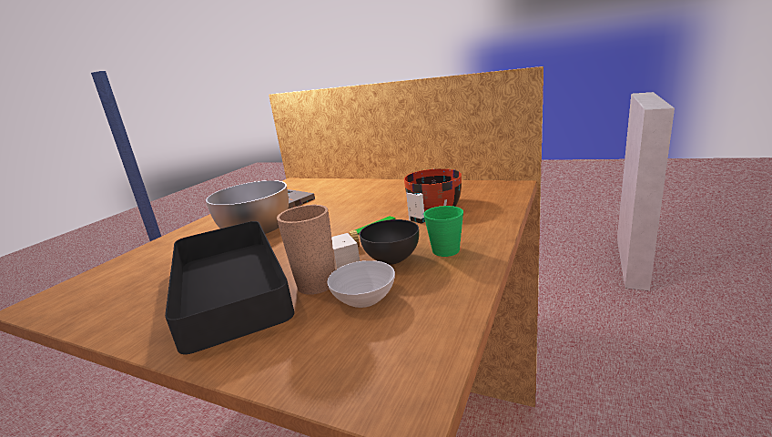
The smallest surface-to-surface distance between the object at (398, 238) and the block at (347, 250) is 0.008 metres.
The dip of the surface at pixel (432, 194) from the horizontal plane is 85°.
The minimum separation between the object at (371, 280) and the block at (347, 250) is 0.057 metres.
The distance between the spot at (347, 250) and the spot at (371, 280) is 0.093 metres.
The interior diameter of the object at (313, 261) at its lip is 0.083 metres.
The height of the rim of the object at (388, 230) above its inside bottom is 0.061 metres.
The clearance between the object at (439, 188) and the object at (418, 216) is 0.024 metres.
